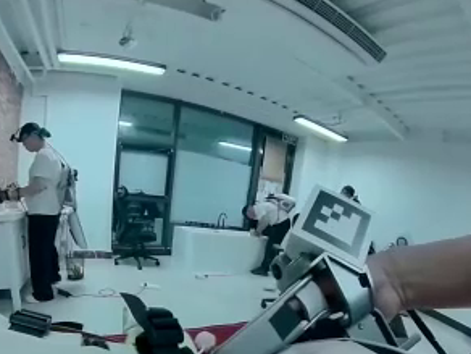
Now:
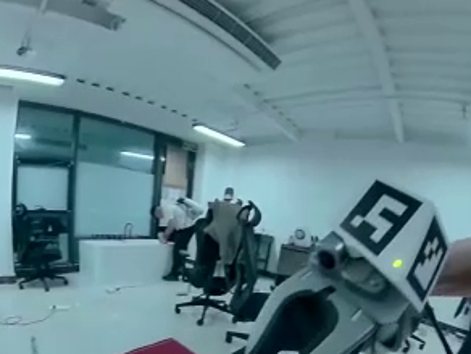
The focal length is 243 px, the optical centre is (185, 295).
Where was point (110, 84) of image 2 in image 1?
[210, 75]
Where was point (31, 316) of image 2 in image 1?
[123, 290]
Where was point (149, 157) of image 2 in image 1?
[247, 149]
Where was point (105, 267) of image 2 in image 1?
[196, 253]
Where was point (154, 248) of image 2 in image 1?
[245, 240]
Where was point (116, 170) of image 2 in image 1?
[214, 160]
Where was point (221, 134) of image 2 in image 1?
[323, 128]
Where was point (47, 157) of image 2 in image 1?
[148, 144]
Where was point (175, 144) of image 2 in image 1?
[274, 137]
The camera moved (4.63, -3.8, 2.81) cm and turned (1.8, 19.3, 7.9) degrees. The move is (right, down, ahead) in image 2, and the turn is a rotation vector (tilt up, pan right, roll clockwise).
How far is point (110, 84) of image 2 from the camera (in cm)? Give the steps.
In image 1: (210, 75)
Lens distortion: too large to triangulate
Estimated depth ≈ 282.8 cm
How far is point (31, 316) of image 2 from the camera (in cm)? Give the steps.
In image 1: (123, 290)
Lens distortion: too large to triangulate
Estimated depth ≈ 217.0 cm
